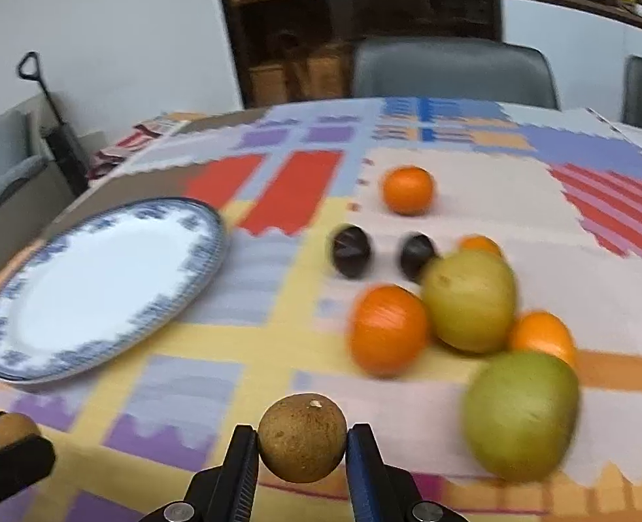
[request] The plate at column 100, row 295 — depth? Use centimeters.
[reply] ~25.8 cm
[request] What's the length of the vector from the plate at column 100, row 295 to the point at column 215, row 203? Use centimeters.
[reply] ~13.9 cm
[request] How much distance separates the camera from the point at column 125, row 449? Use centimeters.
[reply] ~15.8 cm
